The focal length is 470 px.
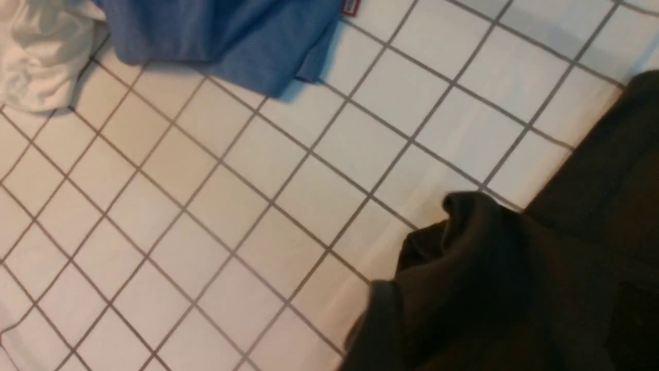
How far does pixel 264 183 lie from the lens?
0.978ft

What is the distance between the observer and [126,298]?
1.020 feet

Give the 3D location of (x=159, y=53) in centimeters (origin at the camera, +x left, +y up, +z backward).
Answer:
(12.6, 9.9, -32.9)

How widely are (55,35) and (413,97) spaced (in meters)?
0.271

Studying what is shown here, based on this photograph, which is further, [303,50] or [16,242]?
[16,242]

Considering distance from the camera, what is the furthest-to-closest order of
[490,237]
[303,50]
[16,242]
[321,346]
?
[16,242] > [303,50] > [321,346] > [490,237]

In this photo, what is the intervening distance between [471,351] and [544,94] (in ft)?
0.470

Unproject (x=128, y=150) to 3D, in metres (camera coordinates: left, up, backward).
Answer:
(0.150, 0.031, -0.336)

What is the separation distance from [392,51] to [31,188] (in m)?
0.287

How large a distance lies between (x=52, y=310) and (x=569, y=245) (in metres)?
0.332

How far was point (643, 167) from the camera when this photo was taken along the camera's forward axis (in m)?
0.232

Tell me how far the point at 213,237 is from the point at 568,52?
0.776ft

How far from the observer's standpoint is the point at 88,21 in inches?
13.89

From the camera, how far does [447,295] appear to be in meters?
0.224

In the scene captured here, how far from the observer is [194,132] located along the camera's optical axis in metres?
0.322

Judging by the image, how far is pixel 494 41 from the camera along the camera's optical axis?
10.72 inches

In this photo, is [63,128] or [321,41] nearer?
[321,41]

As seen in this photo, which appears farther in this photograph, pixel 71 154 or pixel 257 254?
pixel 71 154

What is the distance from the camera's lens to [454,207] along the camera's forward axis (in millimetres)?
242

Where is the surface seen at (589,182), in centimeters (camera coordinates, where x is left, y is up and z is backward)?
(-12.7, 0.6, -23.8)

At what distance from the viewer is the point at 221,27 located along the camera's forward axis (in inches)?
12.41

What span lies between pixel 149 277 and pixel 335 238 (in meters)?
0.131

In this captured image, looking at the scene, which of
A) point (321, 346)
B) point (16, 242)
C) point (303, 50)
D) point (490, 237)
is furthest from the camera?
point (16, 242)
